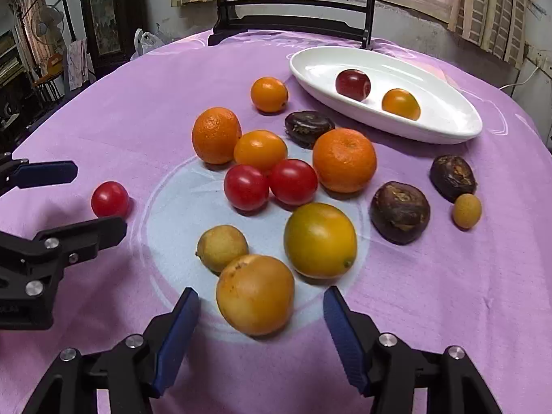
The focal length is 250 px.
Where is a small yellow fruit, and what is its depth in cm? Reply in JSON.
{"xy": [221, 247], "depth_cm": 12.2}
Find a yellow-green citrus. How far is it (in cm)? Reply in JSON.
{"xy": [319, 240], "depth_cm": 11.2}
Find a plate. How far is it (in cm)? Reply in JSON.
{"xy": [428, 126], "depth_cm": 16.3}
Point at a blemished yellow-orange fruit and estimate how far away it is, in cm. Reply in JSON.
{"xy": [255, 294], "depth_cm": 9.6}
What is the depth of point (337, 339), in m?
0.094
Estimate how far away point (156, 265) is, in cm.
14.0
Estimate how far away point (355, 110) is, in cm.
18.9
